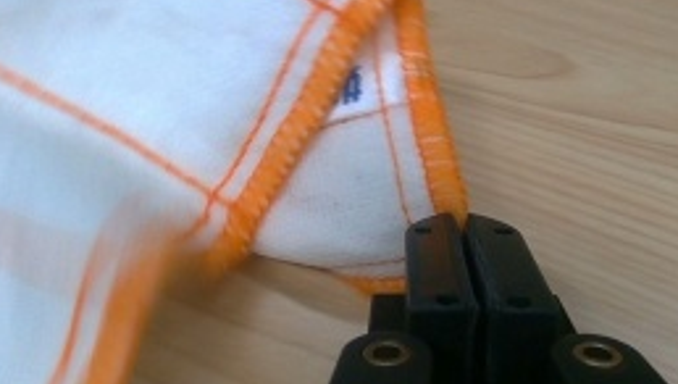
| real distance point x=282, y=9 to point x=45, y=127 | 68 mm. |
| measured depth of point x=390, y=251 | 111 mm. |
| point x=603, y=159 depth (from camera) | 135 mm. |
| spatial distance point x=348, y=69 to point x=463, y=235 | 64 mm. |
| closest between point x=282, y=9 and point x=463, y=235 | Point x=463, y=235. |
| lens-to-point x=14, y=69 distance | 164 mm. |
| point x=14, y=69 → point x=603, y=159 length | 154 mm. |
| camera-to-point x=45, y=127 distance | 144 mm. |
